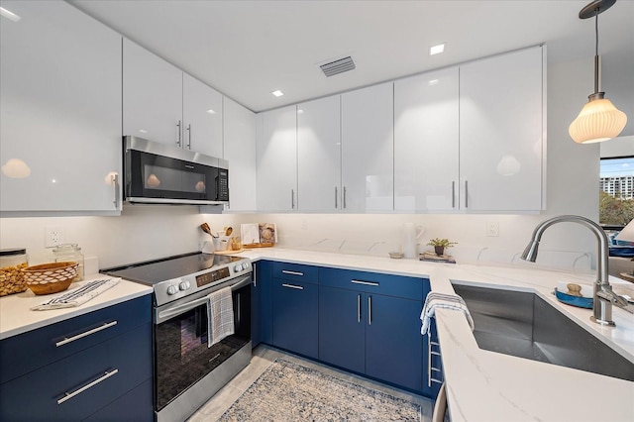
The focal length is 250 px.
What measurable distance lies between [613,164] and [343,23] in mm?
3094

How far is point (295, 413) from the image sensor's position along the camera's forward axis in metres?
1.68

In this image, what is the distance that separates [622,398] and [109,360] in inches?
76.3

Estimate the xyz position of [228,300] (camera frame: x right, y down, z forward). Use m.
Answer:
(-0.67, 0.68, 1.88)

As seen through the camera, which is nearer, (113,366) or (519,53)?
(113,366)

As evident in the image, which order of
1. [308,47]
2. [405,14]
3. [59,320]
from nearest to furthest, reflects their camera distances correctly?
[59,320] < [405,14] < [308,47]

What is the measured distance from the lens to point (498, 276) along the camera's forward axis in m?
1.70

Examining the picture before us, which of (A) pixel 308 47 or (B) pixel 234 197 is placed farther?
(B) pixel 234 197

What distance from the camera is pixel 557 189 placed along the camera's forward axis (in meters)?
1.90

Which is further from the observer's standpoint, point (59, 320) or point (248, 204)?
point (248, 204)

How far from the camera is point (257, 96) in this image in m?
2.40

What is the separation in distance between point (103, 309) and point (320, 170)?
183 cm

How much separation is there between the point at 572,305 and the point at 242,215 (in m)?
2.88

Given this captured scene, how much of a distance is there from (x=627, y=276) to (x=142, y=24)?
11.2 ft

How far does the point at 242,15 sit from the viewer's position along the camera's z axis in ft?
4.62

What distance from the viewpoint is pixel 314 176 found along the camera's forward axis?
2439 mm

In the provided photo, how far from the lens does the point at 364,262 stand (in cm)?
215

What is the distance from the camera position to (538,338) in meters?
1.36

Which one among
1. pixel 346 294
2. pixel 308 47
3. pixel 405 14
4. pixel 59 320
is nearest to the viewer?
pixel 59 320

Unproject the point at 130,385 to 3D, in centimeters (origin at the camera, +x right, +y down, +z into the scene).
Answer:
(-100, 94, 134)

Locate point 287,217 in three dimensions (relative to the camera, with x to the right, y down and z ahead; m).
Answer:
(-0.35, 0.08, 2.95)

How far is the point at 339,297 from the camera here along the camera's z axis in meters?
2.03

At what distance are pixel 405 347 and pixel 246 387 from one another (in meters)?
1.24
